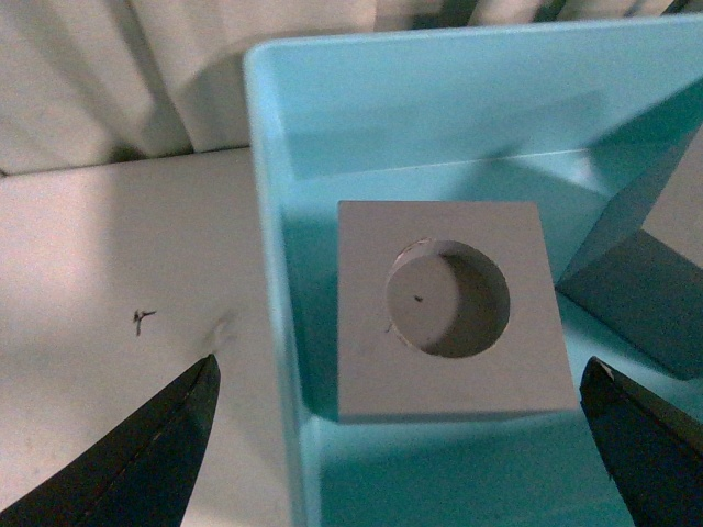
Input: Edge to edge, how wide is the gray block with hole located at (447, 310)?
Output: 8.8cm wide.
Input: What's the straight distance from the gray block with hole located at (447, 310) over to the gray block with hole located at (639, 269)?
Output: Just about 10.8cm.
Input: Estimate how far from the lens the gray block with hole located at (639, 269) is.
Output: Roughly 21.4cm.
